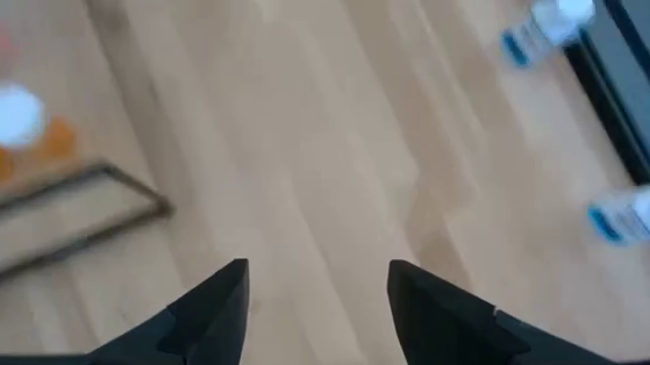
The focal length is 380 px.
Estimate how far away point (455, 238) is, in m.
0.410
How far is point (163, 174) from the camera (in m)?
0.394
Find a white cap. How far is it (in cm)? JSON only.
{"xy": [6, 111], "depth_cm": 28.0}
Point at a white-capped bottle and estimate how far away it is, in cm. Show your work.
Location: (623, 213)
Edge pixels: (623, 191), (628, 243)
Apparent size = sqrt((628 - 623)**2 + (243 - 191)**2) = 52 px
Physical size ~ 5.8 cm
Depth = focal length * physical size / apparent size = 380 * 5.8 / 52 = 42.4 cm
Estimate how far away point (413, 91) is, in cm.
43.2
